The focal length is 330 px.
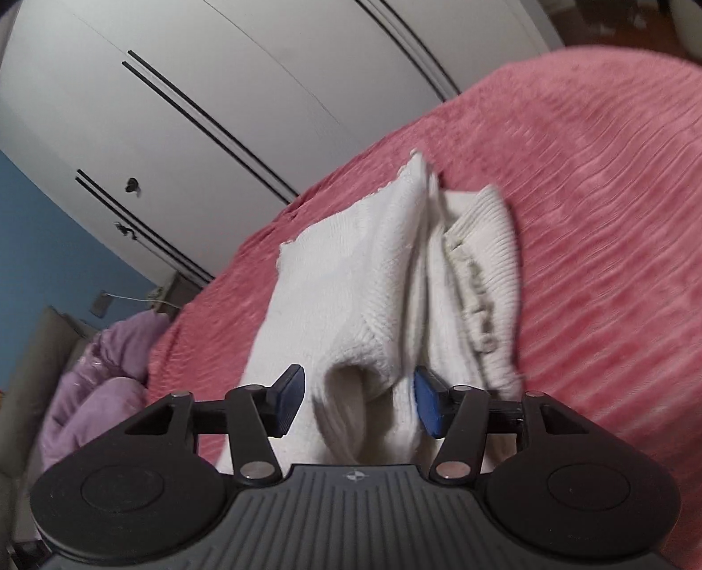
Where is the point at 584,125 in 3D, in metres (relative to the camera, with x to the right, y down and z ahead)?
(0.173, -0.121, 0.180)

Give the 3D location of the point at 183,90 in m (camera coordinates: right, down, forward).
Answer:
(-0.680, -0.795, 1.051)

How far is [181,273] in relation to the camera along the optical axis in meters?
1.779

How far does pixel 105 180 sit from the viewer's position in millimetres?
1357

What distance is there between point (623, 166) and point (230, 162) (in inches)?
55.82

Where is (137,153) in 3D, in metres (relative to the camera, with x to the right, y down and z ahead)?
(-1.018, -0.636, 1.250)

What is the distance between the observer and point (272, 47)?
0.939m

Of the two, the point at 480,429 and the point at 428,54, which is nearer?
the point at 480,429

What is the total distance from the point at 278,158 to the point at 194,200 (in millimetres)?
500

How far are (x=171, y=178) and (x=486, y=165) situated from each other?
152.5 centimetres

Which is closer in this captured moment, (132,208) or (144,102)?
(144,102)

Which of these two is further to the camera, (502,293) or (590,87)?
(590,87)

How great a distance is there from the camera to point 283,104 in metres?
1.105

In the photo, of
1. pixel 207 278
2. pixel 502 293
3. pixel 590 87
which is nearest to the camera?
pixel 502 293

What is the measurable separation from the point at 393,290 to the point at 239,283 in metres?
0.463

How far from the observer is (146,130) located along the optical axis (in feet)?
3.834

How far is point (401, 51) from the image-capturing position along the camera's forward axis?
923mm

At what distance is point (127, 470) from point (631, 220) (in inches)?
8.75

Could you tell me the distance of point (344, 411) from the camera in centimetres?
13.1

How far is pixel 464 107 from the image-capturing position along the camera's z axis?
0.362m

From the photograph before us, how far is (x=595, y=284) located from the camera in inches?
5.20

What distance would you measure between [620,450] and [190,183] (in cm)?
163.9

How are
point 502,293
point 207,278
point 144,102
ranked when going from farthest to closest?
1. point 207,278
2. point 144,102
3. point 502,293
